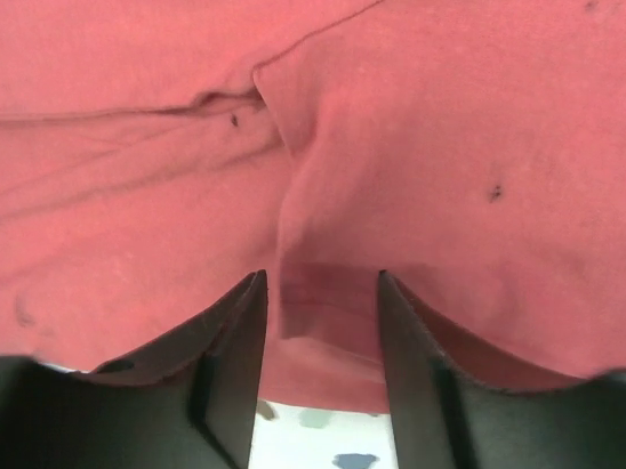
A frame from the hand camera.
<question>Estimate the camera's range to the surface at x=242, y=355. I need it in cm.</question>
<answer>Maybe 10.9 cm.</answer>
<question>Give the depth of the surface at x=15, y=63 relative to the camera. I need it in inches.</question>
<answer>I'd estimate 7.7 in.</answer>
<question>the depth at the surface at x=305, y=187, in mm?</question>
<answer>162 mm.</answer>
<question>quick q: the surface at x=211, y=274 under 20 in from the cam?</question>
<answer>Yes</answer>
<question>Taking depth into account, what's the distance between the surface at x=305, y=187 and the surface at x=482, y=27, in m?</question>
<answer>Approximately 0.081 m.</answer>
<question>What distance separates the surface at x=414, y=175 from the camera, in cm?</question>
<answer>It's about 16.0 cm away.</answer>
